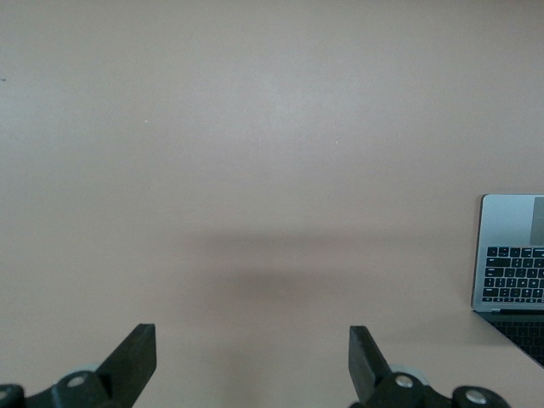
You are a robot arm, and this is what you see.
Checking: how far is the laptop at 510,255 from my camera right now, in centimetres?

56.3 centimetres

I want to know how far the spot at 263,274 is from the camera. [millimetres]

593 millimetres

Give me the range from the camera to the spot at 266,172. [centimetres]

56.7 centimetres

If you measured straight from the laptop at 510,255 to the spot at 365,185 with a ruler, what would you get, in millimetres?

278 millimetres

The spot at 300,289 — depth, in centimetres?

59.4 centimetres

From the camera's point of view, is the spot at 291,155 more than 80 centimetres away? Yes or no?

no

